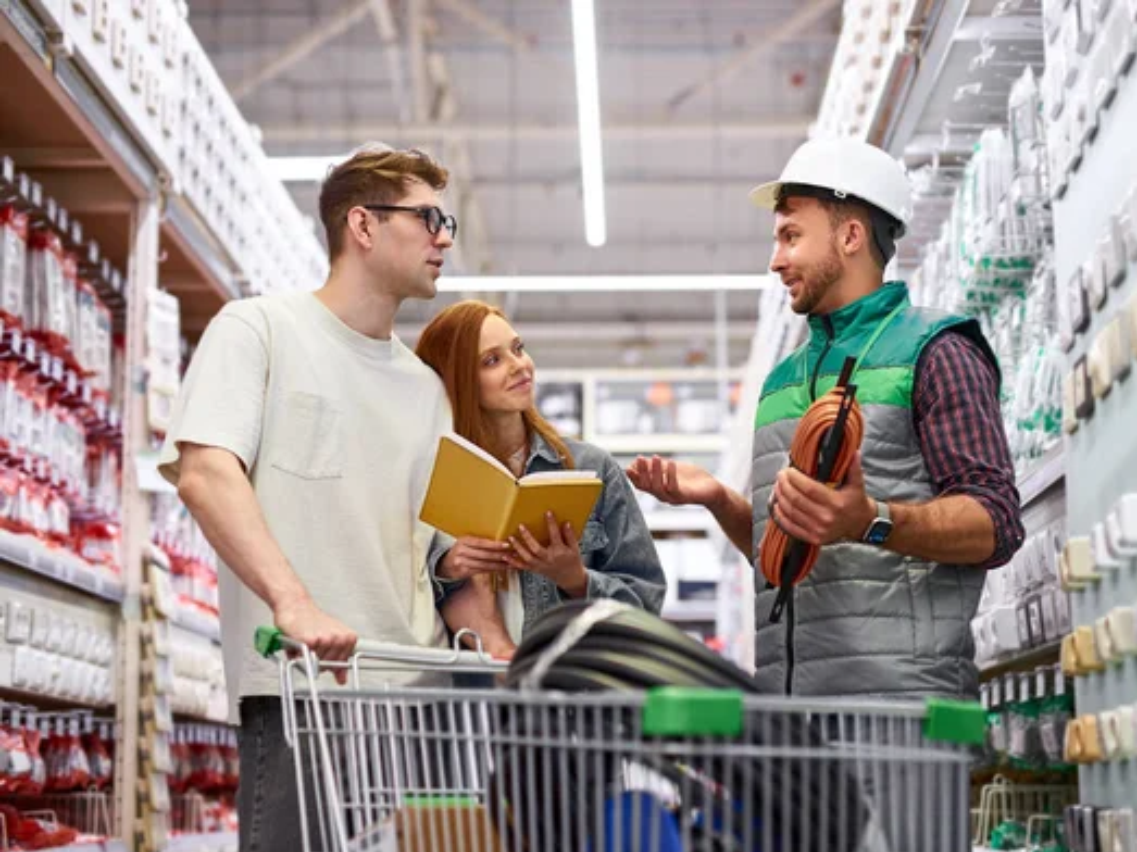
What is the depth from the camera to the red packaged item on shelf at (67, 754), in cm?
450.4
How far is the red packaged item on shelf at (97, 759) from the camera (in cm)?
480.5
